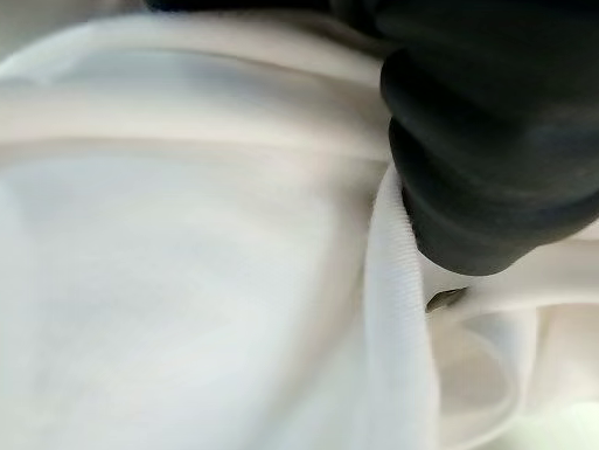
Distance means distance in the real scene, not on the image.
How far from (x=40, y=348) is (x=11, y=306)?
0.01 m

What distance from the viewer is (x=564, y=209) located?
0.07m

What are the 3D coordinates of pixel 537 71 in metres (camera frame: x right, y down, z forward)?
(0.031, -0.020, 0.047)

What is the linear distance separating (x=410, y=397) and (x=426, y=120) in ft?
0.18

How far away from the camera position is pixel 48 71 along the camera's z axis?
9.5 cm

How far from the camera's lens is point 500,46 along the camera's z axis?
4.7cm

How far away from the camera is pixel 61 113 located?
0.09 metres

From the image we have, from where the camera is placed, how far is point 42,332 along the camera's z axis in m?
0.10

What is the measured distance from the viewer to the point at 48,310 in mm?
101

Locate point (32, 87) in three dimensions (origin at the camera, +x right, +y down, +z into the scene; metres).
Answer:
(-0.064, -0.033, 0.094)

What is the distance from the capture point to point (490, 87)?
0.174 feet

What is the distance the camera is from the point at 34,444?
0.316 ft

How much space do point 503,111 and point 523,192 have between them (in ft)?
0.05

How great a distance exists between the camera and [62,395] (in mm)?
98

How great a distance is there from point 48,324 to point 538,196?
0.398ft

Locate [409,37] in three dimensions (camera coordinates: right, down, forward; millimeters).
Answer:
(17, -28, 55)

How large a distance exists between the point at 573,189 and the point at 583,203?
1.1 cm
